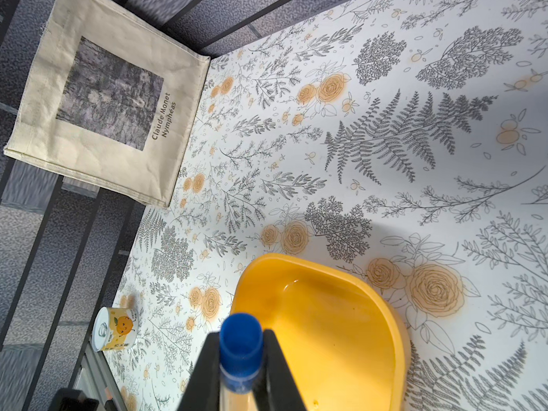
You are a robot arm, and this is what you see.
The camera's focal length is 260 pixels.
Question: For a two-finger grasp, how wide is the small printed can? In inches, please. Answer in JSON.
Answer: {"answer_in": 3}

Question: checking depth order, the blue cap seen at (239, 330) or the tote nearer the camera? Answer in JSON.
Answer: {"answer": "blue cap"}

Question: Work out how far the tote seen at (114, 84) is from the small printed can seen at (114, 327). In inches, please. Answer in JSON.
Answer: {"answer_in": 18}

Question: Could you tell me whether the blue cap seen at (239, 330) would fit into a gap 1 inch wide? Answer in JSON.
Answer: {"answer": true}

